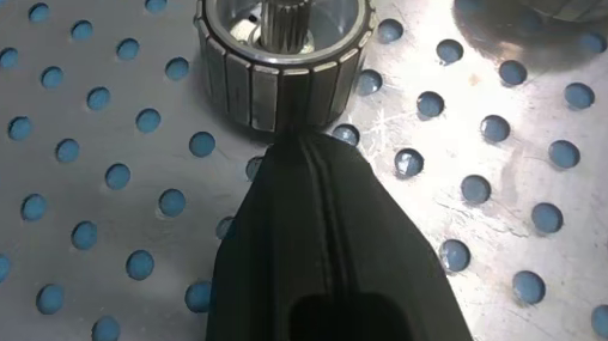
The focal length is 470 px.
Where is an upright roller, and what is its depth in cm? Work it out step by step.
Location: (284, 46)
Endpoints: (200, 41), (368, 41)
Span in pixels = 368 - 200 = 168 px
Physical span: about 3.5 cm
Distance from the camera = focal length * physical span / span in pixels = 470 * 3.5 / 168 = 9.8 cm
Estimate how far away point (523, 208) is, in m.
0.101
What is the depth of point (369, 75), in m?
0.116
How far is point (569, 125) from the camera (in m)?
0.107
